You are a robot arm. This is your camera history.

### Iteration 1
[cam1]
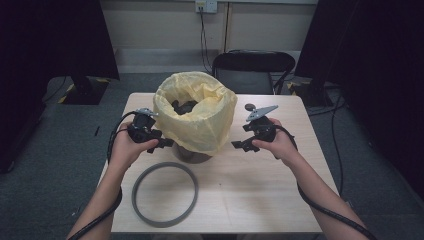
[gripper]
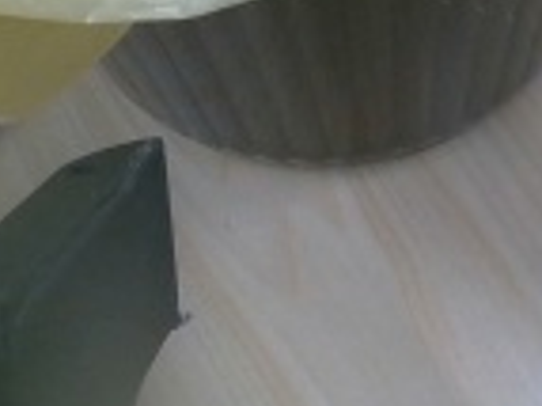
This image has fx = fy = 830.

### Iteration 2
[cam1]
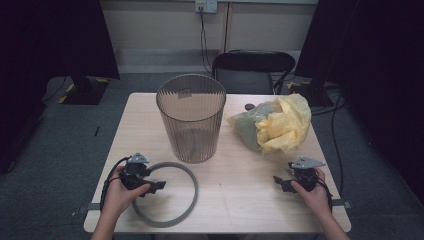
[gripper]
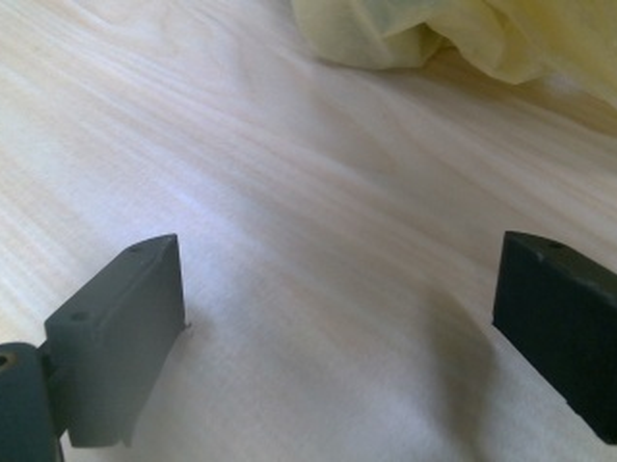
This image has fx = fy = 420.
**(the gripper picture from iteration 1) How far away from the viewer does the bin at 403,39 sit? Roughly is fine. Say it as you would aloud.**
one hundred ninety-seven millimetres

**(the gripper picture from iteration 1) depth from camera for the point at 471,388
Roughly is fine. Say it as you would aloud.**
two hundred eleven millimetres

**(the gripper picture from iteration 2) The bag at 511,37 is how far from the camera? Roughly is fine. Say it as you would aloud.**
one hundred forty-four millimetres

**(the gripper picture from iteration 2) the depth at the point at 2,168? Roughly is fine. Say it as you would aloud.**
one hundred twenty-six millimetres

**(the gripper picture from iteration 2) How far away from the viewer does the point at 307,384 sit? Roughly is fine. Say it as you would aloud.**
one hundred one millimetres

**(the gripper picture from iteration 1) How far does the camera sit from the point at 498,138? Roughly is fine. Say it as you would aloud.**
two hundred thirty-nine millimetres

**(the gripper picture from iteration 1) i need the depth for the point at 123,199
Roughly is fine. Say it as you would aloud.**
eighty-two millimetres

